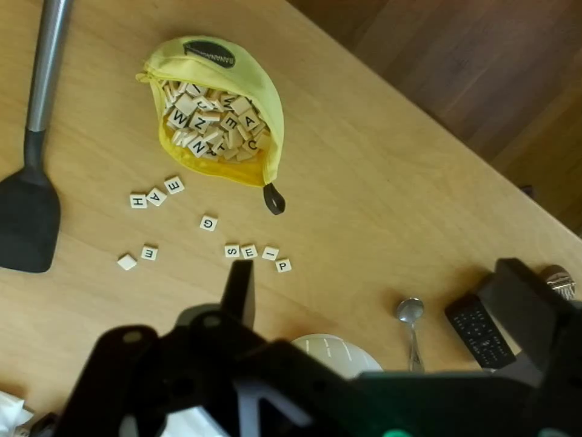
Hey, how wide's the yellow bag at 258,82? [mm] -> 156 mm.
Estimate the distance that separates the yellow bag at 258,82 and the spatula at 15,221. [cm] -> 33.7 cm.
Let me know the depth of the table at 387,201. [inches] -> 22.8 in.
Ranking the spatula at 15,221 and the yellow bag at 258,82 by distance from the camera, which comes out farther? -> The spatula.
